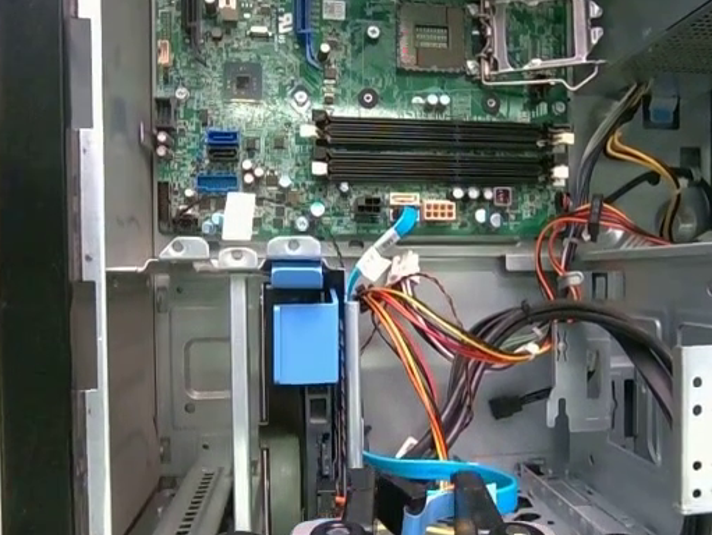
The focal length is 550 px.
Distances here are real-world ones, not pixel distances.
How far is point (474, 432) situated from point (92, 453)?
0.797 feet

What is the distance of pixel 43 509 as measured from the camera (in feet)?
0.508

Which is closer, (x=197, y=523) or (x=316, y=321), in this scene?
(x=316, y=321)

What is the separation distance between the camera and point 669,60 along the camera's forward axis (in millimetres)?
294

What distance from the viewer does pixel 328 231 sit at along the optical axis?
12.61 inches

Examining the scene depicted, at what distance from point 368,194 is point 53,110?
189 millimetres

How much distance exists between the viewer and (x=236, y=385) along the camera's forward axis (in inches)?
7.07

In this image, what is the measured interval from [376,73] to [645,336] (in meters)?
0.205

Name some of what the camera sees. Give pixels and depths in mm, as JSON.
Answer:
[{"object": "green motherboard", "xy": [353, 67], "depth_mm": 324}]

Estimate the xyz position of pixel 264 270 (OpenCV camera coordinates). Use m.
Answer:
(-0.030, 0.001, 0.182)

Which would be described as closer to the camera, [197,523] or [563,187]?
[197,523]

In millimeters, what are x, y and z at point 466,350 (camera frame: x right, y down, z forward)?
(54, 40, 265)

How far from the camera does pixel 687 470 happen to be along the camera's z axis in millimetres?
187

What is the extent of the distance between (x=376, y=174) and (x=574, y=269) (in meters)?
0.131

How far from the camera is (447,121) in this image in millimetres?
322

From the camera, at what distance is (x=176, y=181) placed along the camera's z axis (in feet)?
1.021

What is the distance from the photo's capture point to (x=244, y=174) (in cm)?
31.4
